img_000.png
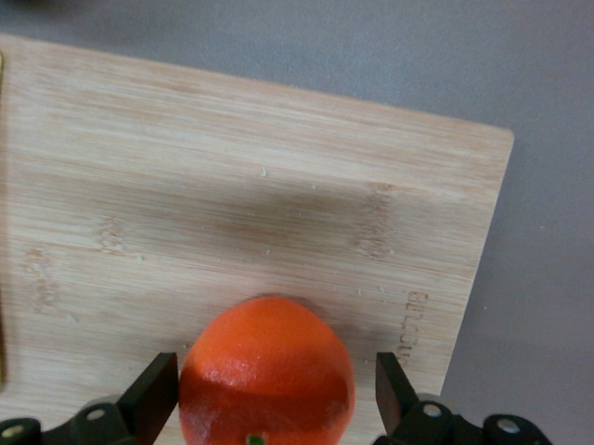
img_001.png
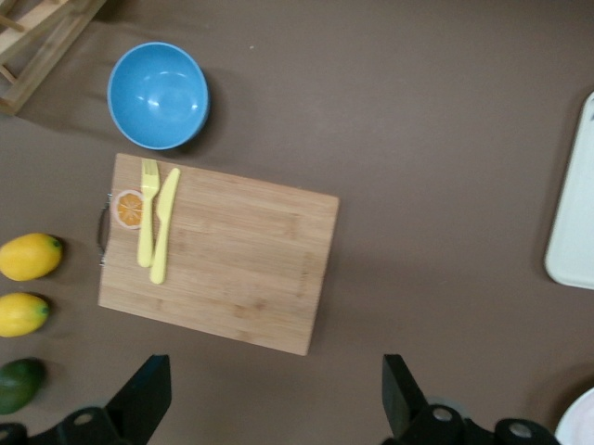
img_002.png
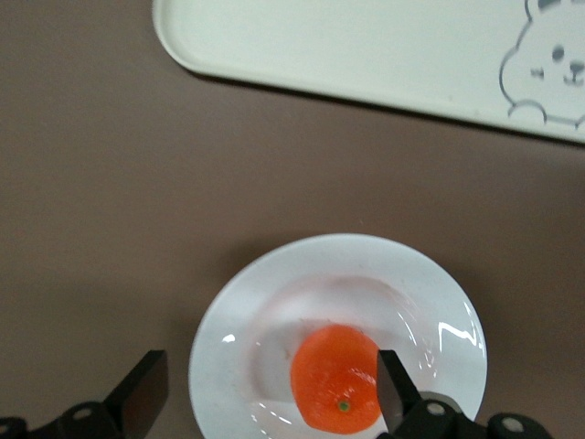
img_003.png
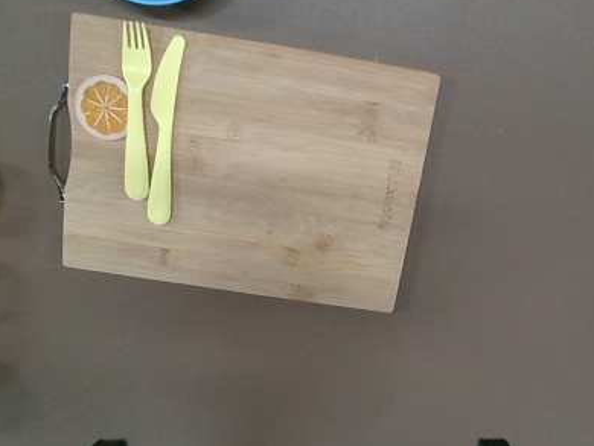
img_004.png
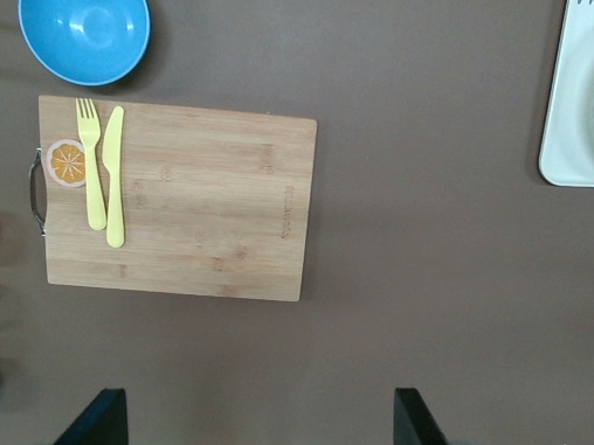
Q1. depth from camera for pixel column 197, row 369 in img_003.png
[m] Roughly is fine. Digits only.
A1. 0.63

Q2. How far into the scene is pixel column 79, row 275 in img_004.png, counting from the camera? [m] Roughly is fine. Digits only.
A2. 0.58

